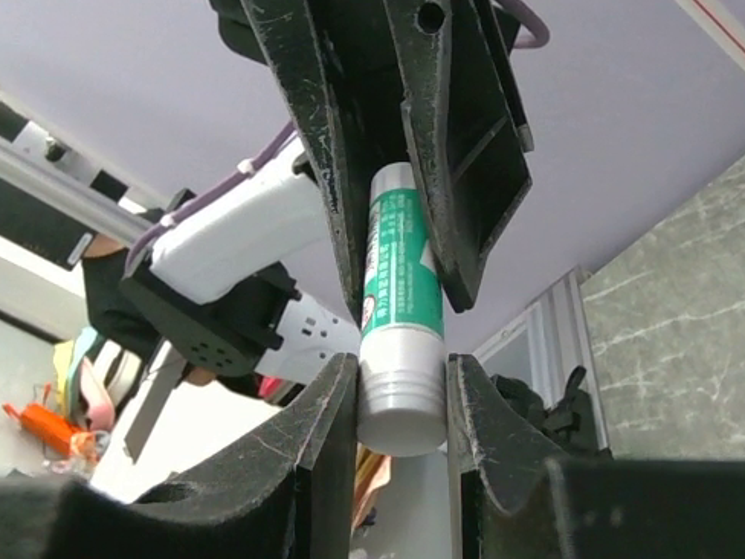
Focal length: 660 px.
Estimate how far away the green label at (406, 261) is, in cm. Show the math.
Real size: about 1.7 cm
Edges: (367, 261), (434, 261)
Apparent size = 434 - 367 = 67 px
Depth = focal length * real size / apparent size = 660 * 1.7 / 67 = 16.7 cm
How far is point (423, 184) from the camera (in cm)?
16.9
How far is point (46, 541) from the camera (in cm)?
3.4
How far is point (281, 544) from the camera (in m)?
0.071
